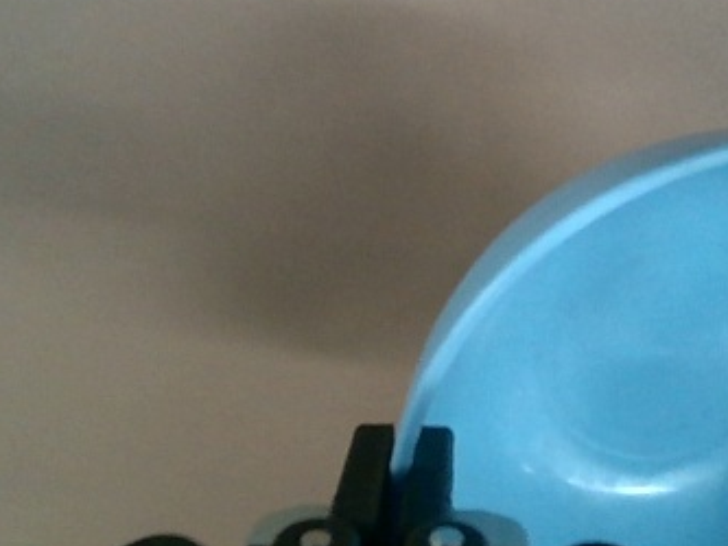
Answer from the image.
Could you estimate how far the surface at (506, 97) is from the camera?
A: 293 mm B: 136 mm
A: 293 mm

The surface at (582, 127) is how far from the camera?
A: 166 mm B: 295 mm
B: 295 mm

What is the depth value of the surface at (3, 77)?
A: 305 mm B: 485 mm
A: 305 mm

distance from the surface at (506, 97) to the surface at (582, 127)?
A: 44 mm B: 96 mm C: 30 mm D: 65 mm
C: 30 mm

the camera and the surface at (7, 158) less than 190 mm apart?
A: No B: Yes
A: No

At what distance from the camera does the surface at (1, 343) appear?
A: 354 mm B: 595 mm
A: 354 mm

